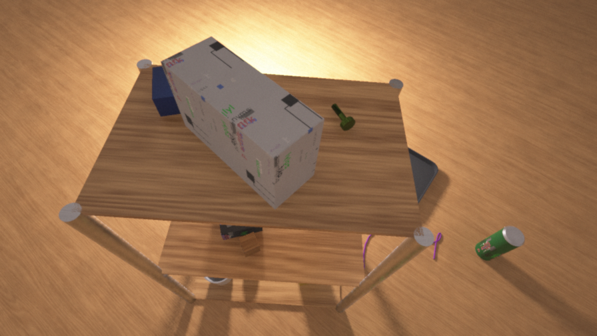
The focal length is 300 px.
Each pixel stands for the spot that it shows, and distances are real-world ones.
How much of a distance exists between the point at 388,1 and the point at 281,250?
1.499 metres

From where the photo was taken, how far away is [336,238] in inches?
22.76

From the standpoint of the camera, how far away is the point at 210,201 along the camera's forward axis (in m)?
0.326

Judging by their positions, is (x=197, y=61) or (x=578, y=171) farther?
(x=578, y=171)

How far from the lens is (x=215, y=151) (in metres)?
0.351

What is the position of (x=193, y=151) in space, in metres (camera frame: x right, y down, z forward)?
(-0.125, -0.020, 0.360)

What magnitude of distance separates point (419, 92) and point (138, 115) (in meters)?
1.085

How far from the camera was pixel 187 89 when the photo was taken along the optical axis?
29.0 cm

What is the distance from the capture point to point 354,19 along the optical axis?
1.441 m

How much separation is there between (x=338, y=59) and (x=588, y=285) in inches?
42.93

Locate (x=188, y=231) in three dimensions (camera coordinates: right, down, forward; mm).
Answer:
(-208, 120, 569)

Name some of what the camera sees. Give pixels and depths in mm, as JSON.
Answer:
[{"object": "can", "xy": [500, 243], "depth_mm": 758}, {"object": "block", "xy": [162, 93], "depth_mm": 363}, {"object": "box", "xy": [245, 119], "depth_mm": 263}]

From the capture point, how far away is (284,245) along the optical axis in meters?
0.565

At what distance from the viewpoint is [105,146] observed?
0.356 metres

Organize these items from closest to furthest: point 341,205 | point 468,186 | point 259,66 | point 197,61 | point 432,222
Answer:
point 197,61, point 341,205, point 432,222, point 468,186, point 259,66

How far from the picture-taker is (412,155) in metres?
1.021

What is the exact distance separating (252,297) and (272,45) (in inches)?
39.79

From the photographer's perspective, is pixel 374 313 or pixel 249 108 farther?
pixel 374 313
